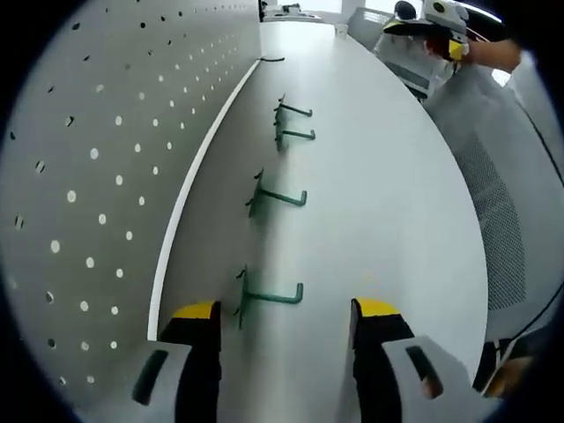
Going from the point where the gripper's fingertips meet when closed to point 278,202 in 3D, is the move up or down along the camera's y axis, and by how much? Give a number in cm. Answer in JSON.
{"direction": "up", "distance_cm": 6.1}

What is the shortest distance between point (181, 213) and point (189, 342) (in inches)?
4.69

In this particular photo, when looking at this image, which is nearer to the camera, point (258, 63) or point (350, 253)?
point (350, 253)

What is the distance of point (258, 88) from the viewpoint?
24.9cm

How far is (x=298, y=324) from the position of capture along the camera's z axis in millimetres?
115

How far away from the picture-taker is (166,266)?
13.0 cm

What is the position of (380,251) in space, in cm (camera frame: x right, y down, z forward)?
(7.8, 3.0, 13.6)

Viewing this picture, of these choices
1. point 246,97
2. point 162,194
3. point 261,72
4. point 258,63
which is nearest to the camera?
point 162,194

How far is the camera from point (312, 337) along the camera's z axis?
0.362ft

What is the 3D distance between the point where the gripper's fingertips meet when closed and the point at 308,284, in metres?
0.021

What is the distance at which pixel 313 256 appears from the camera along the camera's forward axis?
5.37 inches

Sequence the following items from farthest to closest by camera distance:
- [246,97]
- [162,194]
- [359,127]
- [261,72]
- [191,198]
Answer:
[261,72]
[246,97]
[359,127]
[191,198]
[162,194]

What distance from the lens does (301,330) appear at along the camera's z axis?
0.370 feet

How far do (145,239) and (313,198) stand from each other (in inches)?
5.47

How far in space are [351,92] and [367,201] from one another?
213 millimetres

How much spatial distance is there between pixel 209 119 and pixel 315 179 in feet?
0.459

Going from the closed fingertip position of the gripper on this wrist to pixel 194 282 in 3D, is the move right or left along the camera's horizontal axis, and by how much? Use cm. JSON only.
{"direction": "left", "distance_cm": 6.7}

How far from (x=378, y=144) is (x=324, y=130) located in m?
0.067

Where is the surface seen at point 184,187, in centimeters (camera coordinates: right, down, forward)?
(-9.4, -2.7, 15.8)

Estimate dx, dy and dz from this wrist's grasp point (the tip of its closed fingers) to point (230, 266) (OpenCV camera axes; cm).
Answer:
(-3.8, -1.2, 0.9)

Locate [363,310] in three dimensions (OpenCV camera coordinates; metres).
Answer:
(0.045, 0.054, 0.088)

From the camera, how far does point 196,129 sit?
0.528 feet

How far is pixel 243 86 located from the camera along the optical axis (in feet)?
0.834

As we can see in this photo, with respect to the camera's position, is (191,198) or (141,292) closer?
(141,292)

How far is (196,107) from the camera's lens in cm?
14.9

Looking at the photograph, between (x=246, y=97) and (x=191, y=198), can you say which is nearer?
(x=191, y=198)

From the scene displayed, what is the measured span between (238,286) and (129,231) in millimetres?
87
